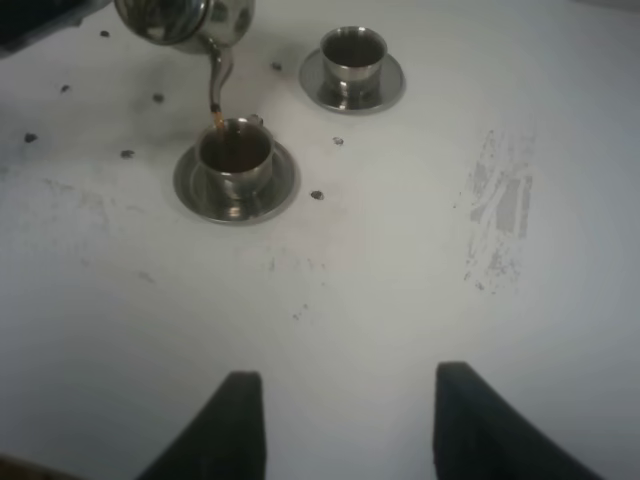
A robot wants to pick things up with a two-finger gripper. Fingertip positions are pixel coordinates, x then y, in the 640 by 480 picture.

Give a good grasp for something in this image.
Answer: [[307, 72], [395, 78]]

